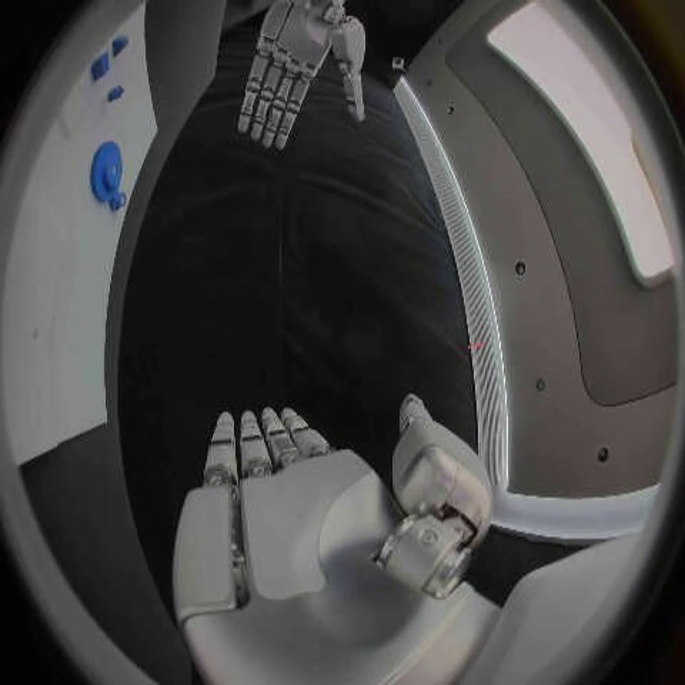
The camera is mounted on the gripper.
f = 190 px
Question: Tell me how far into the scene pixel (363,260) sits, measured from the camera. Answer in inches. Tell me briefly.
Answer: Pixel (363,260) sits 35.4 inches from the camera.

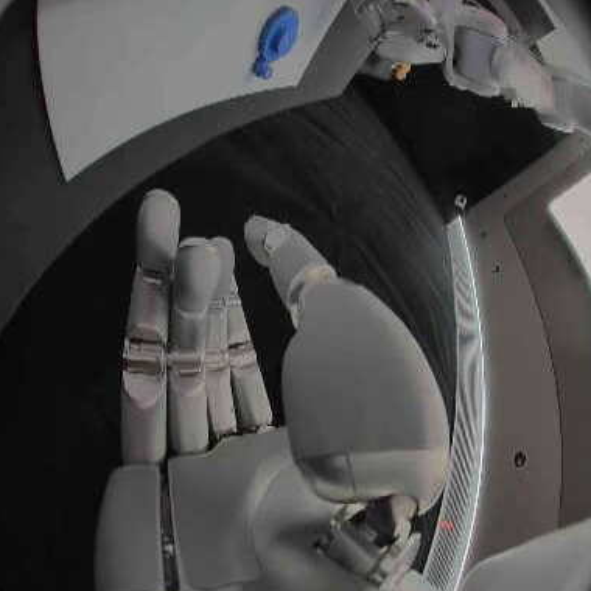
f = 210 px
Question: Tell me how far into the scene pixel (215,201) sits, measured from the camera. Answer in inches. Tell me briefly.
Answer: Pixel (215,201) sits 24.0 inches from the camera.

